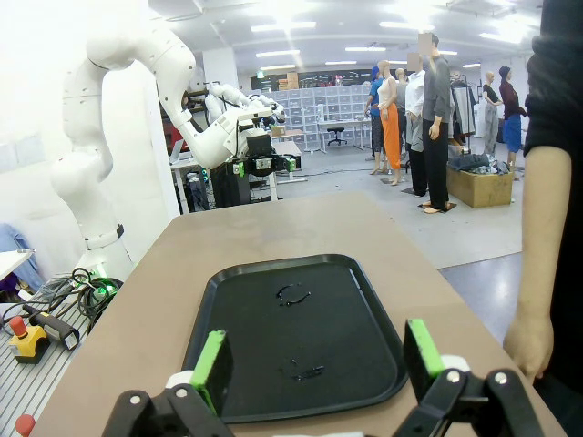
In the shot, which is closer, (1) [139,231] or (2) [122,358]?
(2) [122,358]

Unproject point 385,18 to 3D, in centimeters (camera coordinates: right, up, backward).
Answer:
(158.5, 332.7, -435.5)

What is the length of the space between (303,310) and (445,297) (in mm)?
203

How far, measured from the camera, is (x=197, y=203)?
3.65 meters

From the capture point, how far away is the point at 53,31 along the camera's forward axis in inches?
55.92

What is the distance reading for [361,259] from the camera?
0.57 m

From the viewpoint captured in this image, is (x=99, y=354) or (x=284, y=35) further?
(x=284, y=35)

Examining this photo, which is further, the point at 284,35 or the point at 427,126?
the point at 284,35

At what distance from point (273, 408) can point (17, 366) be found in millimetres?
644

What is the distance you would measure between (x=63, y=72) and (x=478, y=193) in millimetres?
3774

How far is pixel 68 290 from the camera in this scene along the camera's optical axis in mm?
759

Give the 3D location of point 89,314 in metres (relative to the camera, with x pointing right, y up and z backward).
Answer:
(-0.475, -0.207, -0.693)

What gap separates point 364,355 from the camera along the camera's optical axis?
0.35 m

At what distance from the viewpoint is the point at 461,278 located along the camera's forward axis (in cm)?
200.9

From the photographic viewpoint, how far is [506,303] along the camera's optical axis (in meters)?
1.66

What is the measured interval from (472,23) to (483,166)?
2.93m

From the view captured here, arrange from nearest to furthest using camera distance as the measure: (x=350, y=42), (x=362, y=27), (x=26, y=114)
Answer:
(x=26, y=114) < (x=362, y=27) < (x=350, y=42)

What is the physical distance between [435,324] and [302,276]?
23.3cm

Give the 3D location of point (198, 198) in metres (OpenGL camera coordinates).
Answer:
(-0.980, 0.350, -3.635)

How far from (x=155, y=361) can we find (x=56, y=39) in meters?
2.12

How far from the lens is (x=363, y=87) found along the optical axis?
5.61 metres

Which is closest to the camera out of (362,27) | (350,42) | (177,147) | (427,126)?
(427,126)

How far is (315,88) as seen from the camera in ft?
18.28
